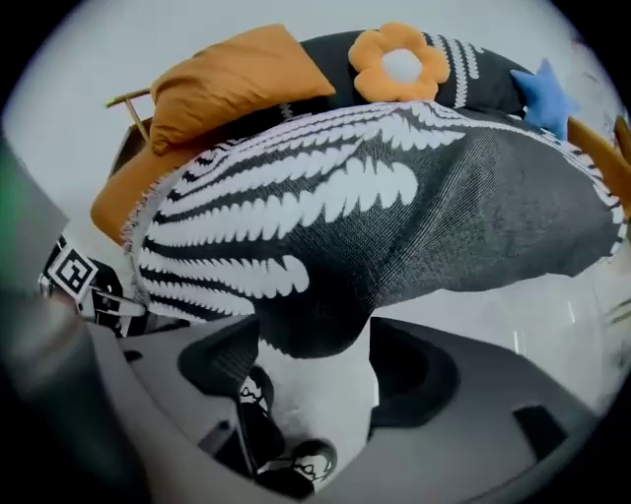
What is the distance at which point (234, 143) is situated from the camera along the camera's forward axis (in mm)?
366

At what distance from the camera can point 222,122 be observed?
27.9cm

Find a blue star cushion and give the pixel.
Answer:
[545, 91]

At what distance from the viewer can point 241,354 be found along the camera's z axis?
0.195ft

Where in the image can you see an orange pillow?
(238, 85)

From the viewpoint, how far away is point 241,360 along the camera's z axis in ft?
0.19

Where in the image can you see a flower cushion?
[399, 61]

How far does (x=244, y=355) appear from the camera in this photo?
62 mm
